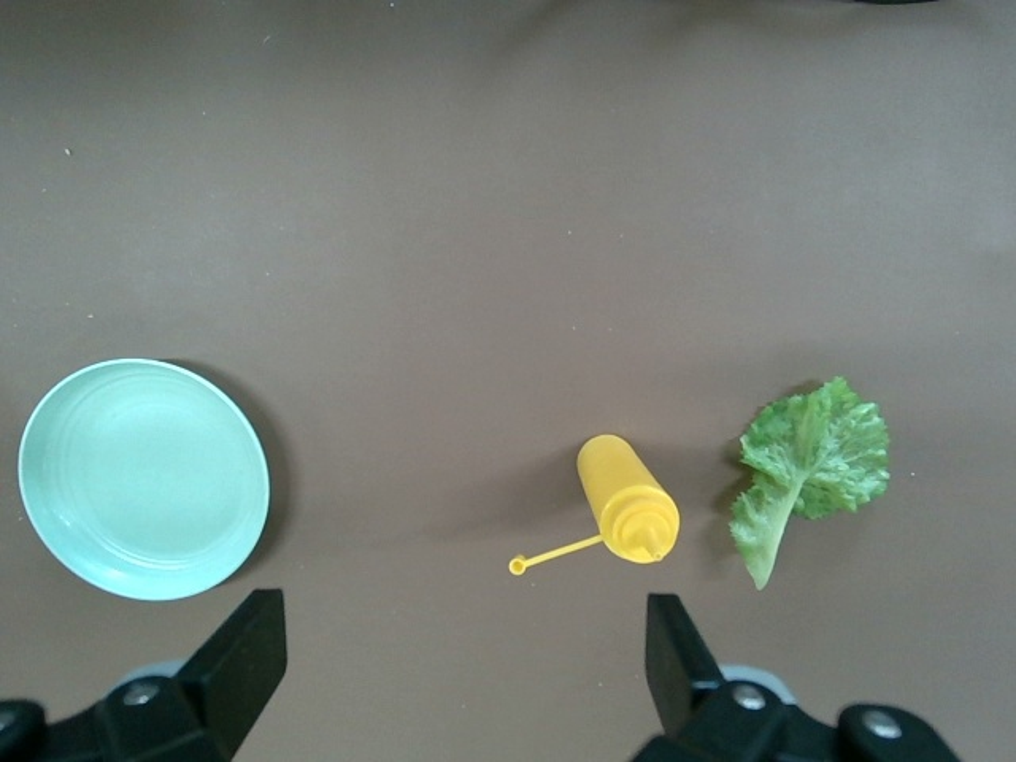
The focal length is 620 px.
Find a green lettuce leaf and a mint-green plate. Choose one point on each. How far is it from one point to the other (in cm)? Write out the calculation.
Green lettuce leaf: pixel (816, 448), depth: about 48.5 cm
Mint-green plate: pixel (143, 469), depth: about 50.3 cm
Gap in the image plane: about 54.6 cm
Depth gap = 50.3 - 48.5 = 1.8 cm
Straight-line distance = sqrt(gap in the image plane^2 + depth gap^2) = sqrt(54.6^2 + 1.8^2) = 54.6 cm
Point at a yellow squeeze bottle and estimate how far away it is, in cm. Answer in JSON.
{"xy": [637, 515], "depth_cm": 36.0}
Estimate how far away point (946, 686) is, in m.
0.532
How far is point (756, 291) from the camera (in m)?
0.486
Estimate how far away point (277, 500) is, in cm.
51.2
